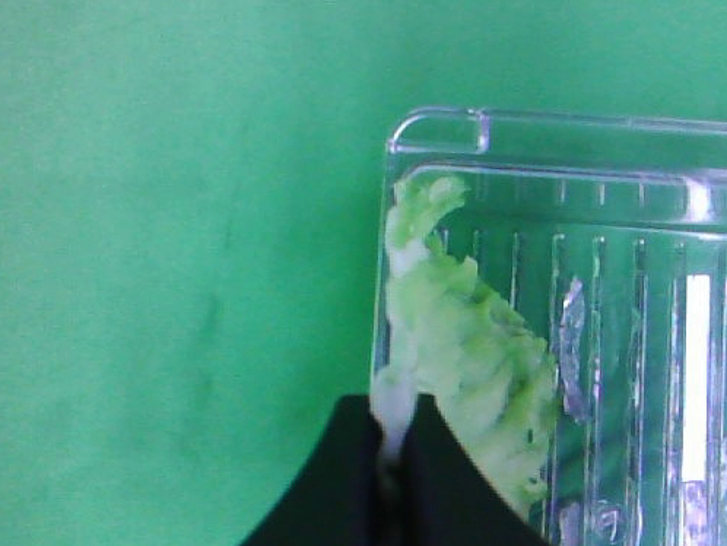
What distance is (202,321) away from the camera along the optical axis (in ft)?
0.637

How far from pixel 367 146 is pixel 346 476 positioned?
0.121 m

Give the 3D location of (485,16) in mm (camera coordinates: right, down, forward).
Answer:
(34, -71, 197)

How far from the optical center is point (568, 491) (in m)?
0.193

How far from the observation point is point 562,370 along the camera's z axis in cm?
19.4

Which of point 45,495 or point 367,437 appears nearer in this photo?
point 367,437

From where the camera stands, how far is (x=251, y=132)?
196 mm

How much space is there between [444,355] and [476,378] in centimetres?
1.1

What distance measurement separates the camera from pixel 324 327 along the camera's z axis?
0.194m

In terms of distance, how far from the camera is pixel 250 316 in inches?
7.65

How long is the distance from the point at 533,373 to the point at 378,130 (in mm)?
78

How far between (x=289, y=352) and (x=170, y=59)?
0.086 metres

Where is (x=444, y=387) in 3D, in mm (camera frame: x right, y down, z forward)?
(21, 30, 189)

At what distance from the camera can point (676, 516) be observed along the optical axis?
0.634ft

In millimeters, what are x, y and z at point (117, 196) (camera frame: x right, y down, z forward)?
(-66, -21, 195)

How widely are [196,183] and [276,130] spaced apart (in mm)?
26

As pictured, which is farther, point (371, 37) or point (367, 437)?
point (371, 37)

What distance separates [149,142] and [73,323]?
0.052 metres

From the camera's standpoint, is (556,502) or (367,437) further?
(556,502)

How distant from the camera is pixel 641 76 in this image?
19.7 cm

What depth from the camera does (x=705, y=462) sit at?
19.4 centimetres
